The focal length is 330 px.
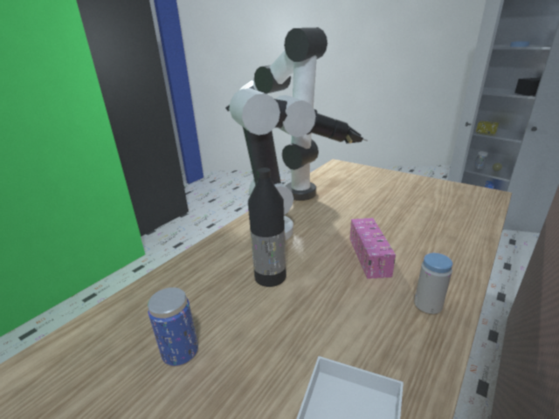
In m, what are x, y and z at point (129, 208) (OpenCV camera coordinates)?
(-0.860, -0.008, 1.924)

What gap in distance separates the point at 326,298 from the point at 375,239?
0.22m

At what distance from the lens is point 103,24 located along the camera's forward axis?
5.798ft

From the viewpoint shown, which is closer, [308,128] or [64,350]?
[64,350]

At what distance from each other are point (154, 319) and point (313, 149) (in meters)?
0.86

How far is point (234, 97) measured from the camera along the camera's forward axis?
0.92 meters

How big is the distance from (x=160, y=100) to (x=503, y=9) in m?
2.25

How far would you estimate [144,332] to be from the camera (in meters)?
0.76

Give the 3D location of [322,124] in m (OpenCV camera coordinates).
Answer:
(0.132, -0.260, 1.024)

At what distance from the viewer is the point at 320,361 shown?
638 millimetres

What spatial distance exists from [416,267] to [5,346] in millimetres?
1764

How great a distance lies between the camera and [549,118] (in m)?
1.85

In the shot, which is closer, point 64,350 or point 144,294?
point 64,350

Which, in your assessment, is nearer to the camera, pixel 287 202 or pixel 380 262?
pixel 380 262

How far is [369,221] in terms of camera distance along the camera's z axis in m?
1.01

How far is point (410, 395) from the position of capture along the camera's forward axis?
60.7cm

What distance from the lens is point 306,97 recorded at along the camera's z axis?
3.777ft
